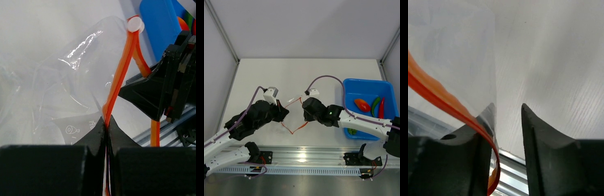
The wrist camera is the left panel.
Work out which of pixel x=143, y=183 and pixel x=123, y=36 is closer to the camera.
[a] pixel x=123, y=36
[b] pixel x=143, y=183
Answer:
b
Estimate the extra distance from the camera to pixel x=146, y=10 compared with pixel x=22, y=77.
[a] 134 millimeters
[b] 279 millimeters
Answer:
a
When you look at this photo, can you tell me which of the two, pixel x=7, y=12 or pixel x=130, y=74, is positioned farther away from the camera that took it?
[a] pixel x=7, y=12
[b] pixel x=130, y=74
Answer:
b
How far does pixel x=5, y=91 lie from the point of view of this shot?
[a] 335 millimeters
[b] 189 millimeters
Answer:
a
